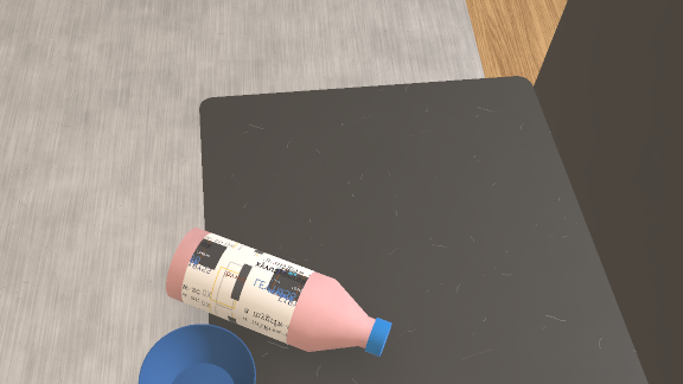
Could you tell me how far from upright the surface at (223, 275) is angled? Approximately 68 degrees.
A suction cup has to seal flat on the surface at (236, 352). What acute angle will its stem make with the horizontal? Approximately 21 degrees.
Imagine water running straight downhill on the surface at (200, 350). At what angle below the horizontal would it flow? Approximately 60 degrees.
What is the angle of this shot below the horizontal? Approximately 54 degrees.
